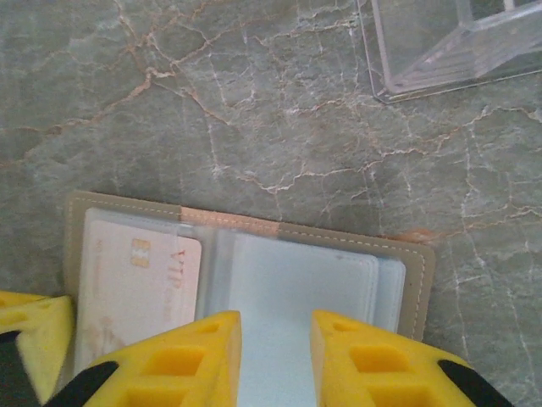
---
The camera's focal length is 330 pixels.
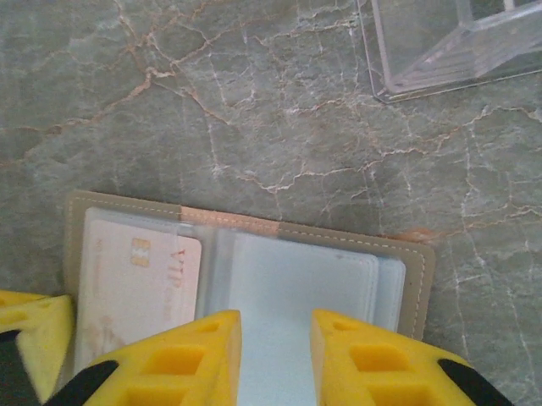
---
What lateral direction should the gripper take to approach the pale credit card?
left
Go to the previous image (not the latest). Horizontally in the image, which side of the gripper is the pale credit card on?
left
